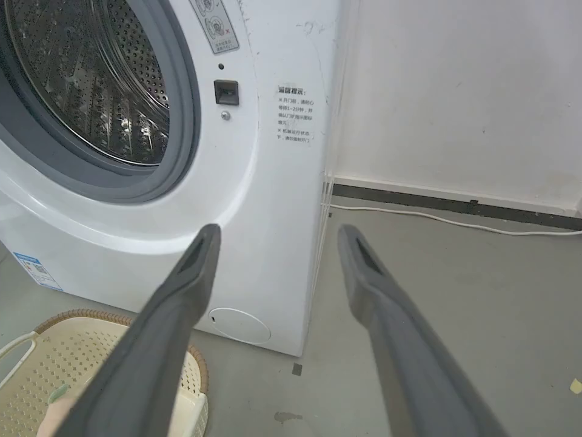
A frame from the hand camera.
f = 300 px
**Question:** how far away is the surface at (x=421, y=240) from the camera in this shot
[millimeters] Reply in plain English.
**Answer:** The distance from the camera to the surface at (x=421, y=240) is 804 mm.

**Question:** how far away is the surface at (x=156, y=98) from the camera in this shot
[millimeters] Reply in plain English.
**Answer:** The distance from the camera to the surface at (x=156, y=98) is 506 mm.

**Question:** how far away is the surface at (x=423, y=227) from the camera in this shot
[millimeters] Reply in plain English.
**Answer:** The distance from the camera to the surface at (x=423, y=227) is 841 mm.

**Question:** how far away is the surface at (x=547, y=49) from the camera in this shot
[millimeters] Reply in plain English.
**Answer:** The distance from the camera to the surface at (x=547, y=49) is 601 mm.

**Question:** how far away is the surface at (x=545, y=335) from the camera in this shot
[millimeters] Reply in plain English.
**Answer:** The distance from the camera to the surface at (x=545, y=335) is 613 mm.

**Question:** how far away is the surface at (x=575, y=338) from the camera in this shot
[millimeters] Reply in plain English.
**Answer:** The distance from the camera to the surface at (x=575, y=338) is 608 mm.

